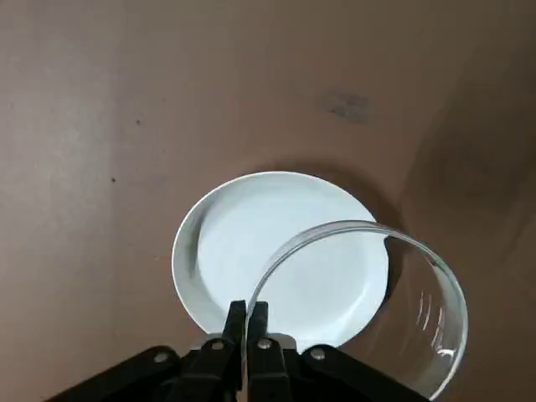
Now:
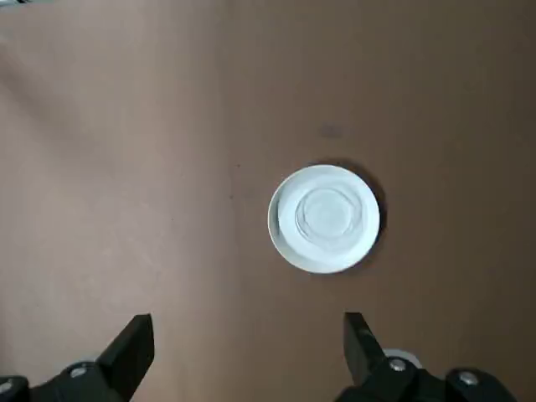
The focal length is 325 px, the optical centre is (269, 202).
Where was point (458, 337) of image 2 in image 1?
out of view
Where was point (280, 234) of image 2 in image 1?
[195, 275]
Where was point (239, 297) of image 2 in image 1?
[106, 346]
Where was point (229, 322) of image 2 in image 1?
[84, 375]
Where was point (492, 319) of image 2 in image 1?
out of view
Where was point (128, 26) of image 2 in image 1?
out of view
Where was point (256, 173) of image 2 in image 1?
[171, 149]
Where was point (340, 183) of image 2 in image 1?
[332, 216]
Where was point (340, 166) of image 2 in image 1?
[343, 181]
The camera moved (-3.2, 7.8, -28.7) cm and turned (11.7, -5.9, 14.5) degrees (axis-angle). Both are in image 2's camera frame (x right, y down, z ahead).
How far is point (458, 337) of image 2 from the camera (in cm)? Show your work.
In image 1: out of view, so can't triangulate
Estimated depth ≈ 57.0 cm
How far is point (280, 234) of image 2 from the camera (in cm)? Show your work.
In image 1: (195, 275)
Lens distortion: small
Corrected for the turn = (195, 275) rotated by (-11.7, 5.9, -14.5) degrees = (255, 360)
Parallax in y = 360 − 234 = 126 px
Pixels from centre = 360 − 202 = 158 px
Depth = (focal length × move down − pixels from centre × move ahead) / parallax = (325 × 7.8 − 158 × (-28.7)) / 126 = (2535 − (-4534.6)) / 126 = 7069.6 / 126 = 56.1 cm
